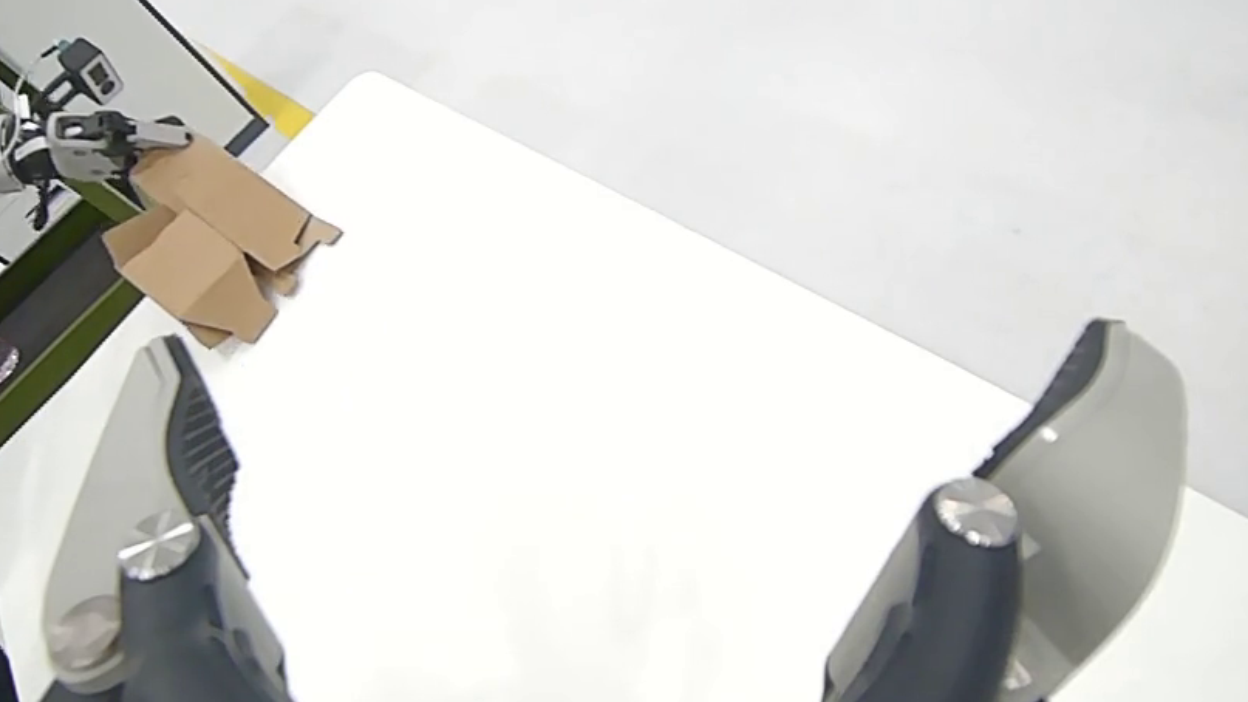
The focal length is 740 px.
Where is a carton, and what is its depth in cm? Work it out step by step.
Location: (220, 234)
Edge pixels: (131, 178), (283, 296)
Size in pixels = sqrt((283 - 131)^2 + (296 - 178)^2) = 192 px
Physical size ≈ 17.9 cm
Distance = focal length * physical size / size in pixels = 740 * 17.9 / 192 = 69.0 cm
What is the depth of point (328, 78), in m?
2.059
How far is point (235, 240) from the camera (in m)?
0.653
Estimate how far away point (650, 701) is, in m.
0.369
